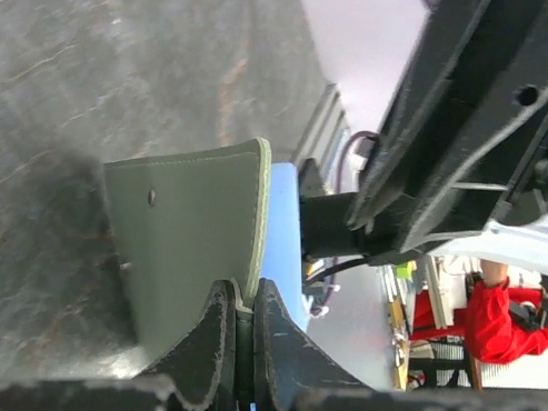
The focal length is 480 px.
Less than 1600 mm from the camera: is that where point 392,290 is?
yes
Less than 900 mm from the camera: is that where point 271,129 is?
yes
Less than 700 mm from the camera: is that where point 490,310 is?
no
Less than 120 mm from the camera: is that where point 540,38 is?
no
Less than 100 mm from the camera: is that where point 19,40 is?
no
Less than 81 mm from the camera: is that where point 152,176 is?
no
